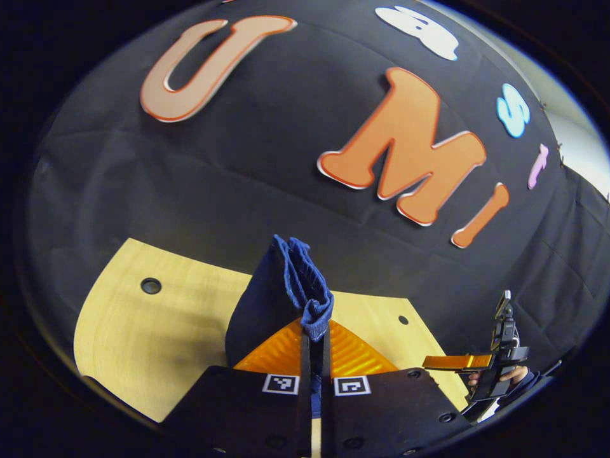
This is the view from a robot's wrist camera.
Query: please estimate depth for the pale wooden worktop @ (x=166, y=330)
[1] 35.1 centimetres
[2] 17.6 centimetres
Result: 1
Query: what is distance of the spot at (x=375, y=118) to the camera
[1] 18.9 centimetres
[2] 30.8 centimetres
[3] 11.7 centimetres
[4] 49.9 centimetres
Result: 2
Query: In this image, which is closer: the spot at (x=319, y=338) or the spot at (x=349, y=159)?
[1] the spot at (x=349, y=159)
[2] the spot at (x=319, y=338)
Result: 2
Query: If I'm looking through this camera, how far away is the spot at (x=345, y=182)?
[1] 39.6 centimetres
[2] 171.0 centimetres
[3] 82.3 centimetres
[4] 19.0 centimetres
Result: 1
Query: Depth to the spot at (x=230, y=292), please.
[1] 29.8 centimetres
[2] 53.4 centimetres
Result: 2
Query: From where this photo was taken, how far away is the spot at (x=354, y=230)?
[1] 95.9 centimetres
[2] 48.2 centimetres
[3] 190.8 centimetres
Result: 2
